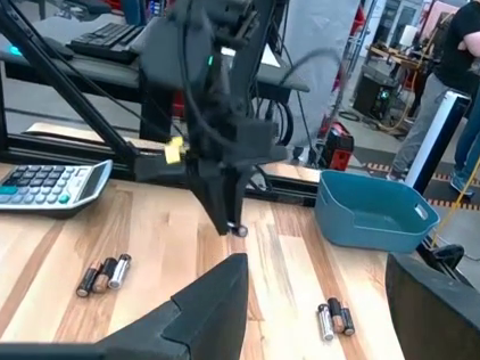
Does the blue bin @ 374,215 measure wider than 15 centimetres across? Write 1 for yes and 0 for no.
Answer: 1
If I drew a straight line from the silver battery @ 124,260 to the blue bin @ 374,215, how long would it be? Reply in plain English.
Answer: About 48.2 centimetres.
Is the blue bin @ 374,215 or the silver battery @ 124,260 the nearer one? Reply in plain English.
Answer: It looks like the silver battery is nearer.
